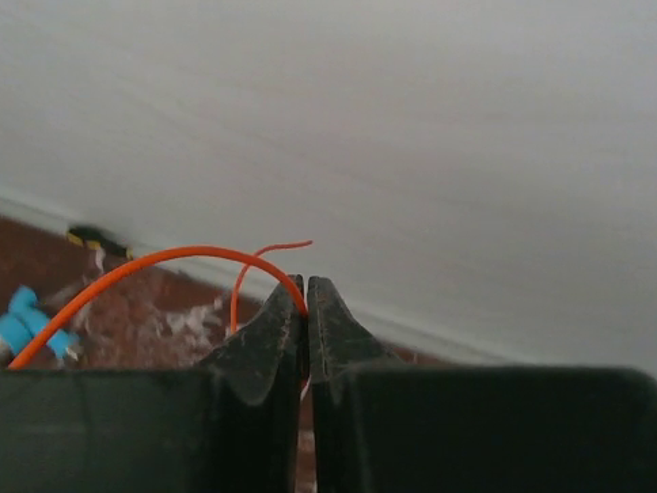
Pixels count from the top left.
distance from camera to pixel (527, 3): 33.1 centimetres.
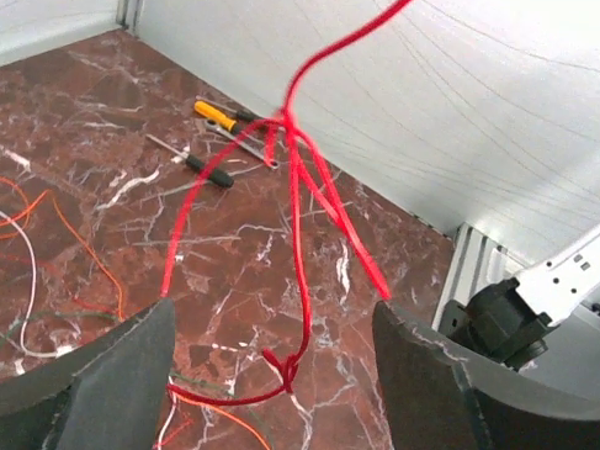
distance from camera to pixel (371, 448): 49.1 centimetres.
